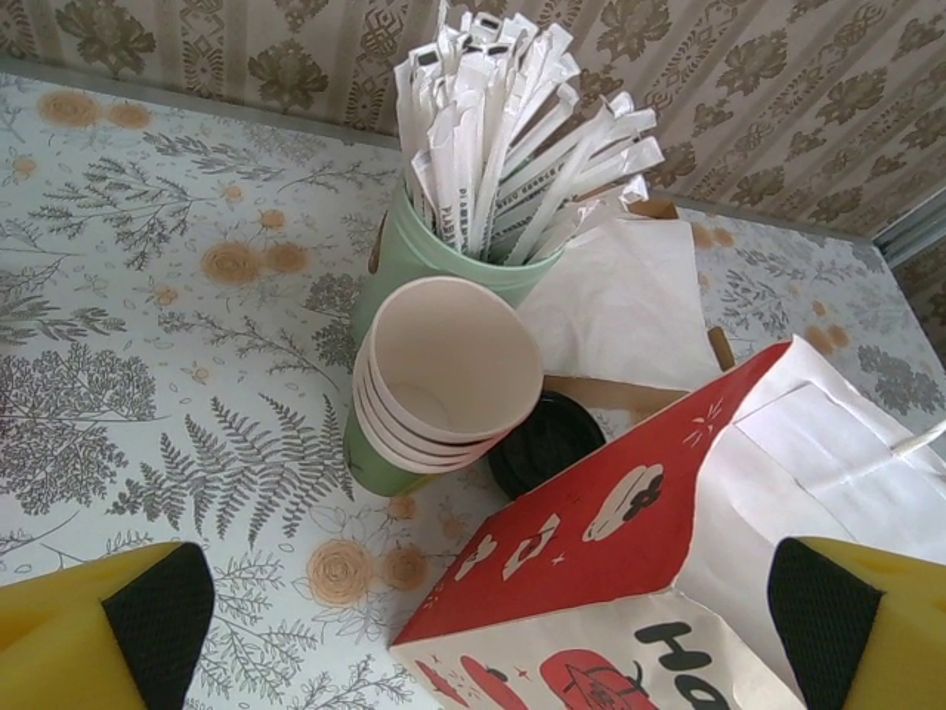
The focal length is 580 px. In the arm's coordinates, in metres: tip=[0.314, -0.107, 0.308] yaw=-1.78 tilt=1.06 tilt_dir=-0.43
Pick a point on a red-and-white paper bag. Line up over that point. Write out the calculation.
Red-and-white paper bag: pixel (563, 607)
Spot straight below the gripper: (298, 674)
Error right in the picture ≈ 0.059 m
Error up in the picture ≈ 0.008 m
Picture right, in the arm's axes = (cos(yaw), sin(yaw)) = (cos(-1.78), sin(-1.78)) = (-0.208, -0.978)
Picture up, in the arm's axes = (-sin(yaw), cos(yaw)) = (0.978, -0.208)
Move = error right × picture right + error up × picture up = 0.059 × (-0.208, -0.978) + 0.008 × (0.978, -0.208) = (-0.004, -0.059) m
Target = tip + move = (0.314, -0.107) + (-0.004, -0.059) = (0.310, -0.166) m
Length of the move = √((-0.004)² + (-0.059)²) = 0.059 m
Lined up already (within 0.02 m)? 0.059 ≥ 0.02, so no
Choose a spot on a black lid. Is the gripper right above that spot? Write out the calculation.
Black lid: pixel (559, 432)
Spot straight below the gripper: (298, 674)
Error right in the picture ≈ 0.167 m
Error up in the picture ≈ 0.165 m
Picture right, in the arm's axes = (cos(yaw), sin(yaw)) = (cos(-1.78), sin(-1.78)) = (-0.208, -0.978)
Picture up, in the arm's axes = (-sin(yaw), cos(yaw)) = (0.978, -0.208)
Move = error right × picture right + error up × picture up = 0.167 × (-0.208, -0.978) + 0.165 × (0.978, -0.208) = (0.127, -0.198) m
Target = tip + move = (0.314, -0.107) + (0.127, -0.198) = (0.441, -0.305) m
Length of the move = √(0.127² + (-0.198)²) = 0.235 m
Lined up (within 0.02 m)? 0.235 ≥ 0.02, so no
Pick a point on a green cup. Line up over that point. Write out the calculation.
Green cup: pixel (408, 252)
Spot straight below the gripper: (298, 674)
Error right in the picture ≈ 0.015 m
Error up in the picture ≈ 0.204 m
Picture right, in the arm's axes = (cos(yaw), sin(yaw)) = (cos(-1.78), sin(-1.78)) = (-0.208, -0.978)
Picture up, in the arm's axes = (-sin(yaw), cos(yaw)) = (0.978, -0.208)
Move = error right × picture right + error up × picture up = 0.015 × (-0.208, -0.978) + 0.204 × (0.978, -0.208) = (0.196, -0.057) m
Target = tip + move = (0.314, -0.107) + (0.196, -0.057) = (0.510, -0.164) m
Length of the move = √(0.196² + (-0.057)²) = 0.204 m
Lined up already (within 0.02 m)? 0.204 ≥ 0.02, so no
